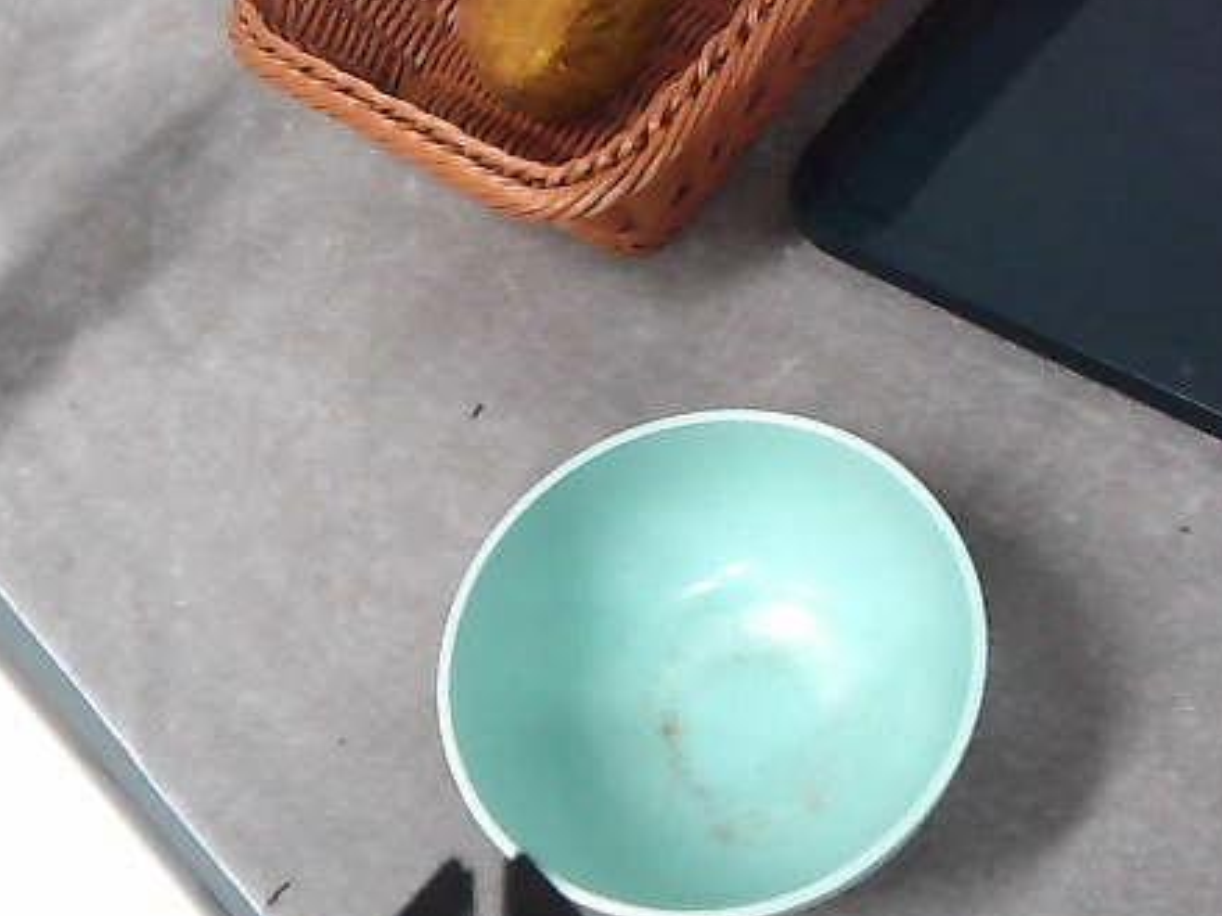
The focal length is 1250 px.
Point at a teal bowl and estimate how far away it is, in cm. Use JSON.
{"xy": [716, 644], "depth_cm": 32.9}
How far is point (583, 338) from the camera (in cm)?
38.9
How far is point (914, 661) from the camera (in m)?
0.298
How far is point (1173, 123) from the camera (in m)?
0.335
